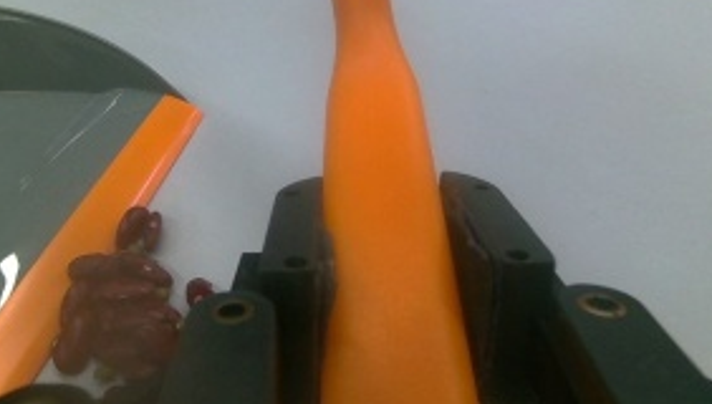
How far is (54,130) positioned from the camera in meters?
0.204

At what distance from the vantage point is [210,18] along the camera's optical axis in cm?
27.4

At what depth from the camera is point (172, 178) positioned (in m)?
0.192

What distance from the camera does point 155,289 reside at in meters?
0.156

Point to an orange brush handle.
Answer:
(379,238)

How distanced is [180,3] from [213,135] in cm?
11.5

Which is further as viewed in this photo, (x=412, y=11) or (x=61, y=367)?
(x=412, y=11)

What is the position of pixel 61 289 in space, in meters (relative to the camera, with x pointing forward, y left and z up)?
(0.152, 0.084, -0.025)

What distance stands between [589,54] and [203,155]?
185mm

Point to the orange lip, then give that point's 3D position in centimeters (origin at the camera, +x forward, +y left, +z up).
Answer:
(46, 281), at (15.5, 9.0, -2.3)

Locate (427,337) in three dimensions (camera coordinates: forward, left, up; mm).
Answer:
(77, -10, -19)

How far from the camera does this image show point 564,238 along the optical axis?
7.08 inches

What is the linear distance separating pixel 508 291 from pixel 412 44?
206 mm

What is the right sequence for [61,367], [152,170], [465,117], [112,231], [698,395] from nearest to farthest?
1. [698,395]
2. [61,367]
3. [112,231]
4. [152,170]
5. [465,117]

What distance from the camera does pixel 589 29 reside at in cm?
28.0

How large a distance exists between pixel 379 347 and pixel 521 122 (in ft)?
0.549

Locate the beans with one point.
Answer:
(112, 309)

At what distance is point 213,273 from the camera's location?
16.4cm

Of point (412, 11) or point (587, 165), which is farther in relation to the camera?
point (412, 11)

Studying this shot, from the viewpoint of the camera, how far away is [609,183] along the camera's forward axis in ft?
0.654
